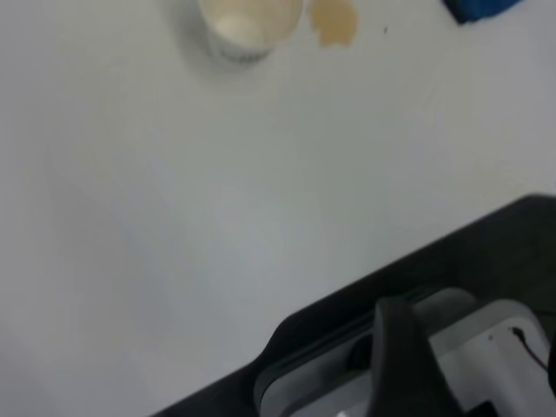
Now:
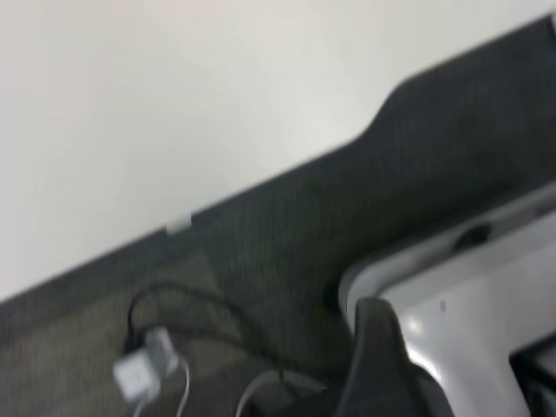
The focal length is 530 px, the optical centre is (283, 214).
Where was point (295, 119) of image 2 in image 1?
[204, 359]
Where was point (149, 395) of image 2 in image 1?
out of view
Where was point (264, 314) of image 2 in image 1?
out of view
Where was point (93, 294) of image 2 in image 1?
out of view
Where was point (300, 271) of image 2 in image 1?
hidden
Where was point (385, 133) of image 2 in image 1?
hidden
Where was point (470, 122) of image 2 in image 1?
hidden
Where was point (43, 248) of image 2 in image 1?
out of view
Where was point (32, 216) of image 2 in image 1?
out of view
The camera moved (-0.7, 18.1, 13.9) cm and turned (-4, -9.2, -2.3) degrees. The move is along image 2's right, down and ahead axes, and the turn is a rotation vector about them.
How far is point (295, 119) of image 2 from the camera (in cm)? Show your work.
Same point in image 1: (204, 359)
Lens distortion: small
Without the rotation = (204, 359) rotated by (4, 9.2, 2.3) degrees = (285, 317)
Parallax in y = 317 - 119 = 198 px
Pixels from centre = 317 - 214 = 103 px
Depth = (focal length * move down - pixels from centre * move ahead) / parallax = (530 * 18.1 - 103 * 13.9) / 198 = (9593 - 1431.7) / 198 = 8161.3 / 198 = 41.2 cm
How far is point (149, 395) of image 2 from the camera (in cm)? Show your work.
Same point in image 1: out of view, so can't triangulate
Estimated depth: about 114.1 cm
